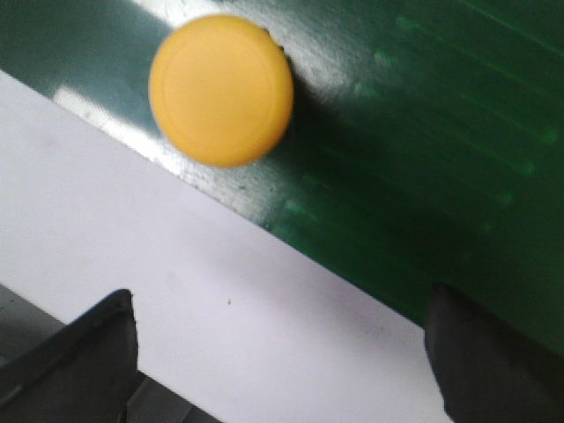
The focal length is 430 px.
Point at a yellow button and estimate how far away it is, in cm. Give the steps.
Location: (222, 87)
Endpoints: (149, 90), (293, 90)
Apparent size = 293 − 149 = 144 px
Physical size ≈ 4.0 cm
Depth = focal length × physical size ÷ apparent size = 430 × 4.0 ÷ 144 = 11.9 cm
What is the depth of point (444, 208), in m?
0.189
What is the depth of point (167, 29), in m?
0.185
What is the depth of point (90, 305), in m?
0.288
